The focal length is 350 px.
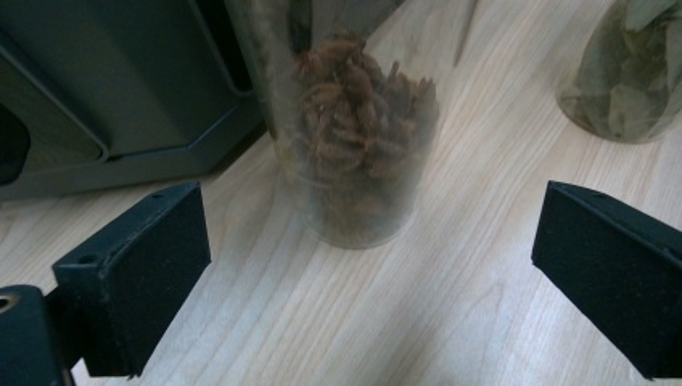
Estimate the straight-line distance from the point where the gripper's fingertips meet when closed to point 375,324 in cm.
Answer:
7.1

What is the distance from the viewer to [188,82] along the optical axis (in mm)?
140

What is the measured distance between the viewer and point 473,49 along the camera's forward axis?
0.23 meters

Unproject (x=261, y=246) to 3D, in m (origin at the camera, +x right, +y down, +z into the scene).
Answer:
(-0.040, 0.027, 0.174)

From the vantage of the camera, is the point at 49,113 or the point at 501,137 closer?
the point at 49,113

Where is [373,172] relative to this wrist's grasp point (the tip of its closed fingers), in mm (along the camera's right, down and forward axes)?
(1, -9, 9)

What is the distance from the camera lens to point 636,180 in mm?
182

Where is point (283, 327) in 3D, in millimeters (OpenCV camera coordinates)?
(-26, 60, 155)

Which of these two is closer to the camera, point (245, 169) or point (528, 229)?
point (528, 229)

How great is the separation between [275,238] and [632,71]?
0.19m

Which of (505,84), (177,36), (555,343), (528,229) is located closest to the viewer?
(177,36)

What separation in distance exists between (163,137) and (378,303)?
120 mm

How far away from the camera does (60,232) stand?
0.18 meters

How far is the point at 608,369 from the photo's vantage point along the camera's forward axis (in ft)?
0.46

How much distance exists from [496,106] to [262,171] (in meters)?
0.14

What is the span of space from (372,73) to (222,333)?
129 millimetres

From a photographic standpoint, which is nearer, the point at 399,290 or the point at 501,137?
the point at 399,290

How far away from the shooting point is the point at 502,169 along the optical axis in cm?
18.9

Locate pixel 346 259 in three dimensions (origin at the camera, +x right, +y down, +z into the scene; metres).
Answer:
(0.003, 0.032, 0.169)

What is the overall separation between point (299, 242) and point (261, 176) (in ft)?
0.15

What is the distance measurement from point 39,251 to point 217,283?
0.10 meters

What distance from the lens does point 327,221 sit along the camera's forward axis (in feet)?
0.50

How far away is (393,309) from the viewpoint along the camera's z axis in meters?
0.16

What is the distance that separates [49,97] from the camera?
0.12m

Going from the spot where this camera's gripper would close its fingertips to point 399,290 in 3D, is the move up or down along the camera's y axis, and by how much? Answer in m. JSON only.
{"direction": "down", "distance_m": 0.043}

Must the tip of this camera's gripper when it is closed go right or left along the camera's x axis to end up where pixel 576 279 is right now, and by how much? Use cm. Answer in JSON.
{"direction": "right", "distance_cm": 4.3}

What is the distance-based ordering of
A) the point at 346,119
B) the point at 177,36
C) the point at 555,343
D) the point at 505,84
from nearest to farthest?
the point at 346,119 < the point at 177,36 < the point at 555,343 < the point at 505,84
